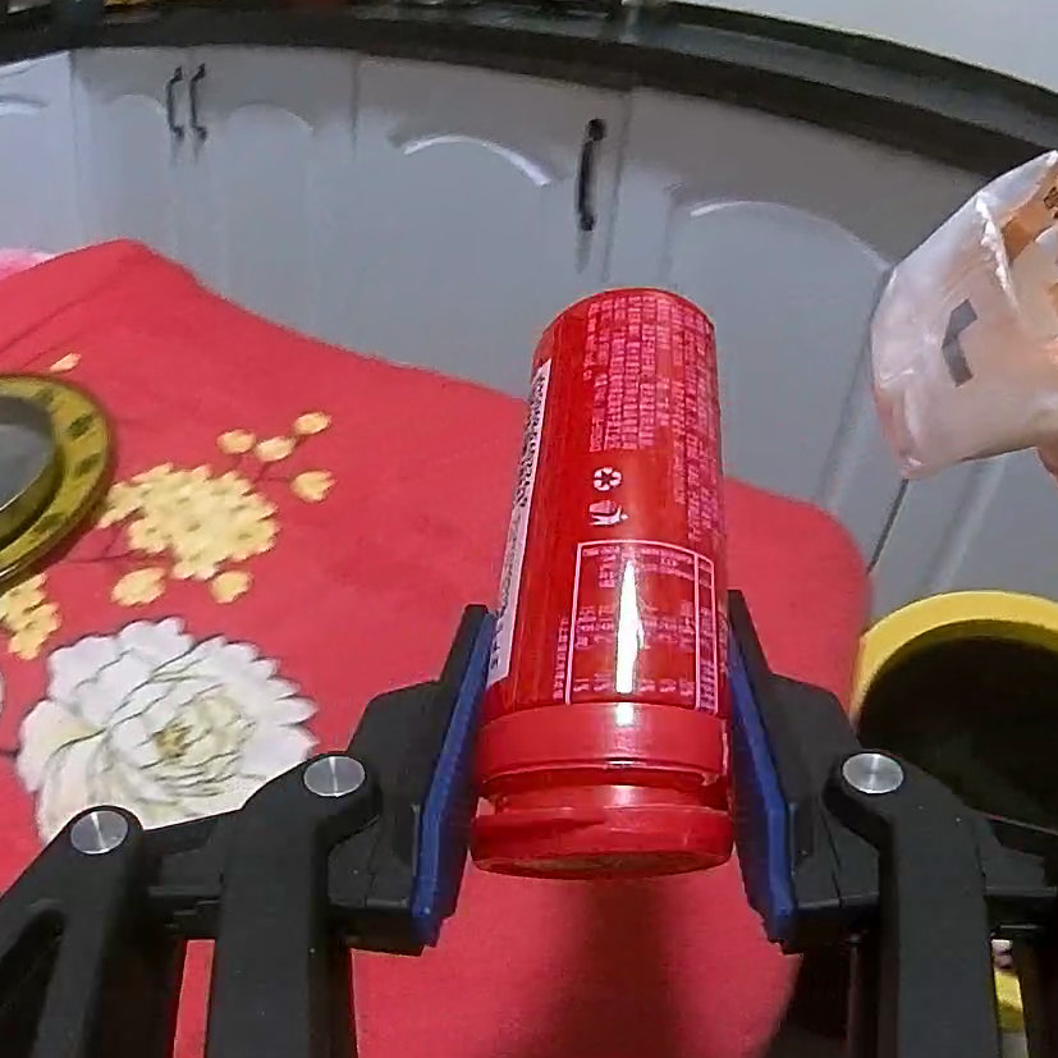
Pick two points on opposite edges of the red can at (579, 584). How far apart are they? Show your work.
Actual size ≈ 3.1 cm
Edges: (500, 584), (727, 584)
Apparent size = 727 − 500 = 227 px
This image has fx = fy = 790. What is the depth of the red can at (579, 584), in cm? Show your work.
Distance = focal length × actual size ÷ apparent size = 790 × 3.1 ÷ 227 = 10.8 cm
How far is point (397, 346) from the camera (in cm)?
110.3
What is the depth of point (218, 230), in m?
1.191
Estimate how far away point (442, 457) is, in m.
0.387
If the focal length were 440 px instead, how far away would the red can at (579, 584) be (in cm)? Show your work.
Distance = focal length × actual size ÷ apparent size = 440 × 3.1 ÷ 227 = 6.0 cm
